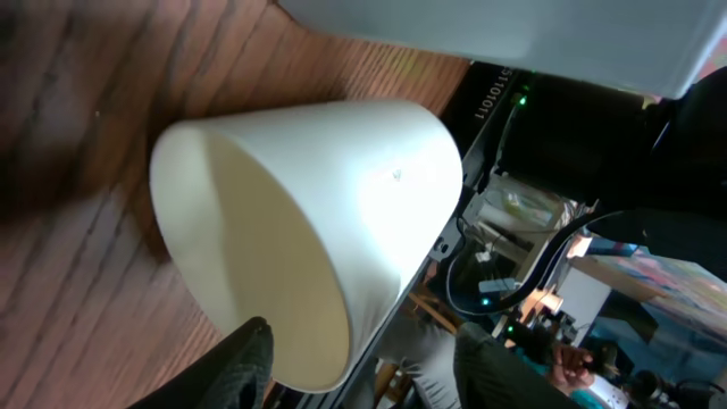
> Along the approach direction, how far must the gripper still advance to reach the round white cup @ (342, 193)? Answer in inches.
0.5 in along the approach axis.
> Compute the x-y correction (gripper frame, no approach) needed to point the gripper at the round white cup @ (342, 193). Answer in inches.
Correction is 0.2 in to the left and 1.4 in up.
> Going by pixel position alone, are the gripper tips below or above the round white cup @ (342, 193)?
In the image, the gripper tips are below the round white cup @ (342, 193).
